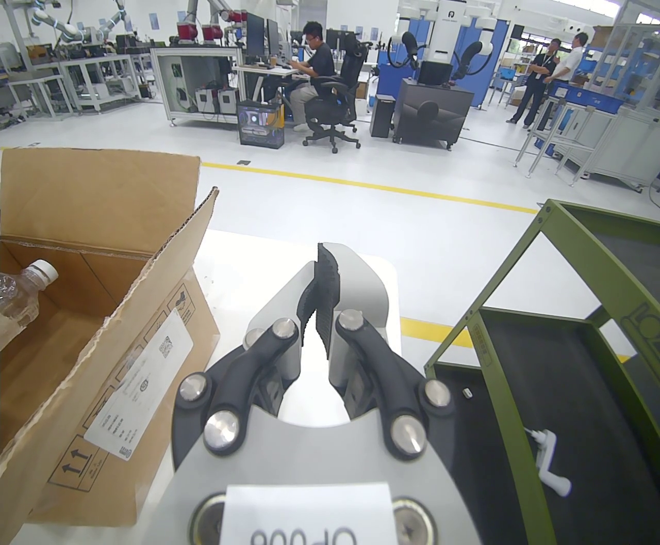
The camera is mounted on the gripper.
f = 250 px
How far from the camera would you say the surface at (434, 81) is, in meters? around 2.814 m
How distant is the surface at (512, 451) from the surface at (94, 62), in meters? around 5.893 m
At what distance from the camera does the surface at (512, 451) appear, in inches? around 17.2 in
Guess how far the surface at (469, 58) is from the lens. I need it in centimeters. around 259.7 cm
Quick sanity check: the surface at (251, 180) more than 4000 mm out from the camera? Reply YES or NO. NO
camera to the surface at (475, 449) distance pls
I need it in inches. around 27.1 in
